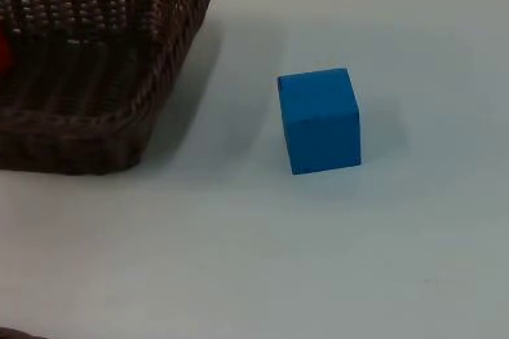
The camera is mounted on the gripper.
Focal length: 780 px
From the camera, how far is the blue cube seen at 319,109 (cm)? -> 51.5
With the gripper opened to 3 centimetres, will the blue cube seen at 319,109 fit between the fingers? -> No
